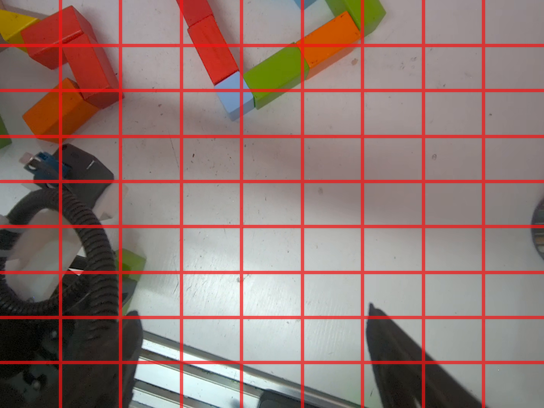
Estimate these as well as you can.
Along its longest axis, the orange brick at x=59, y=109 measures 6.1 cm.
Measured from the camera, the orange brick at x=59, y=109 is 26.1 cm away.
